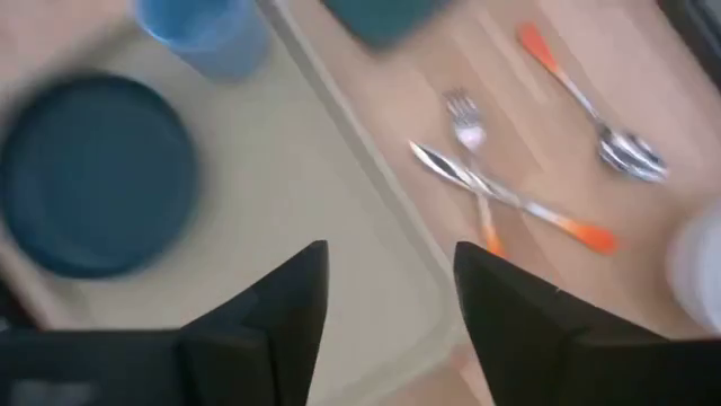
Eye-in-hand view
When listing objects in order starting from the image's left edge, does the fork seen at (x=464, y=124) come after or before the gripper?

After

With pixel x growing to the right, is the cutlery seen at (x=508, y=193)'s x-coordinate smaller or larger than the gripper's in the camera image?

Larger

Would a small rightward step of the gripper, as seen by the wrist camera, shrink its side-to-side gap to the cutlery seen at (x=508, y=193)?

Yes

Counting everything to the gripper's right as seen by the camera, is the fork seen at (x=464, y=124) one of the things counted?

Yes

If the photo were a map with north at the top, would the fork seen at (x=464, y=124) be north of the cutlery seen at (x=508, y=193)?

Yes

